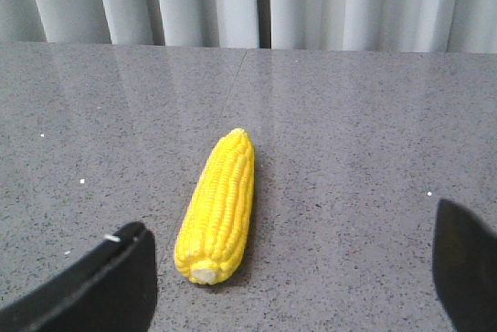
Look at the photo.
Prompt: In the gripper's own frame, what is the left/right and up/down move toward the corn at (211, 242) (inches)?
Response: left: 2.3 / down: 4.7

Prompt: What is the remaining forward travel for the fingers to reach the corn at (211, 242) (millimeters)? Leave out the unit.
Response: 173

